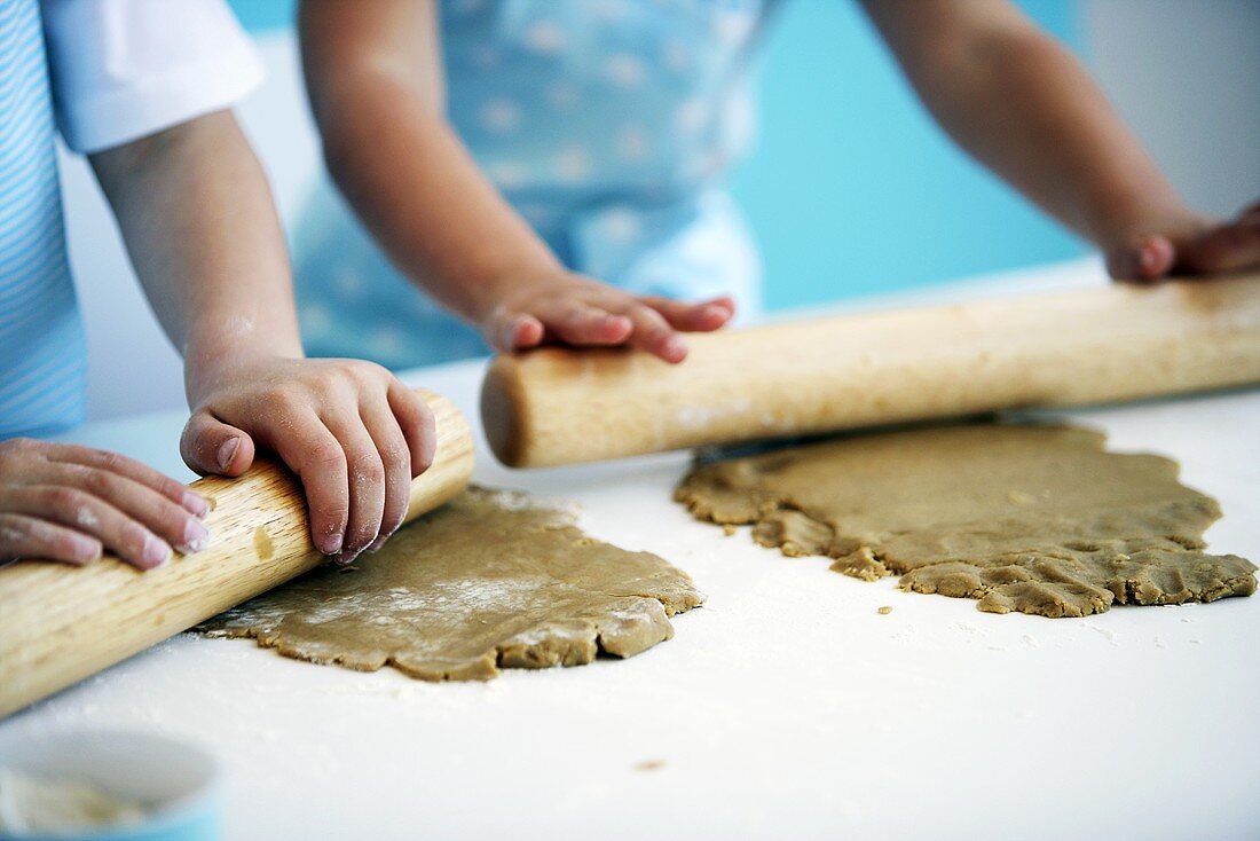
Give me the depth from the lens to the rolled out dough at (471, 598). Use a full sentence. In camera coordinates, the rolled out dough at (471, 598) has a depth of 0.585 m.
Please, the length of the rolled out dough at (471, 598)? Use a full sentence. A ruler laid along the rolled out dough at (471, 598) would read about 0.170 m.
